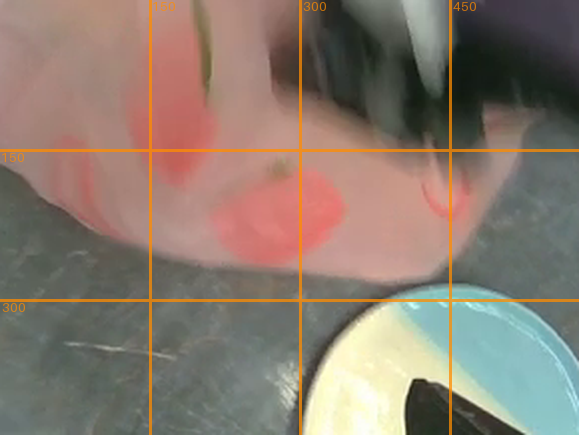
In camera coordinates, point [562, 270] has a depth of 22.4 inches.
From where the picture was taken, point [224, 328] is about 19.5 inches away.
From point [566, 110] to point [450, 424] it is 4.5 inches.
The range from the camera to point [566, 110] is 8.4 inches.
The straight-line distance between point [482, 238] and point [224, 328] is 7.6 inches.
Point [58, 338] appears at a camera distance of 18.3 inches.
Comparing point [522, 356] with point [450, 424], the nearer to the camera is point [450, 424].
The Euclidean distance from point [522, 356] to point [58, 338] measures 12.1 inches.
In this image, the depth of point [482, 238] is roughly 22.0 inches.
